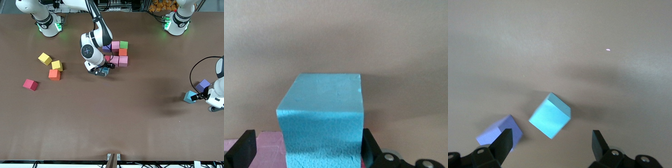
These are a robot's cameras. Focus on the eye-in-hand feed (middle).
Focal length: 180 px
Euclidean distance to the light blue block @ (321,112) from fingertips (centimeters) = 5.7
